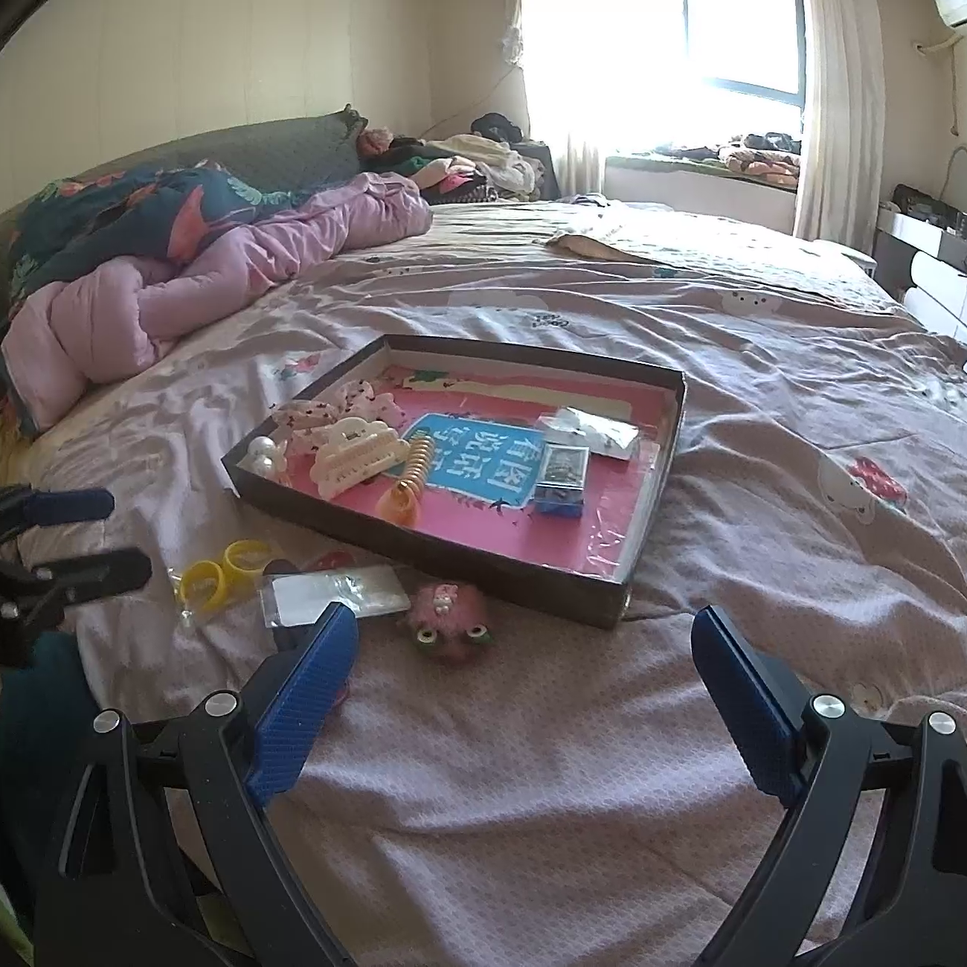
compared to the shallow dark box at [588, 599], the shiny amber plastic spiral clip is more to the left in this shot.
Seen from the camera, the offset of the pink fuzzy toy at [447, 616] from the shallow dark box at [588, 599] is 2.6 inches to the left, 0.2 inches down and 0.4 inches back.
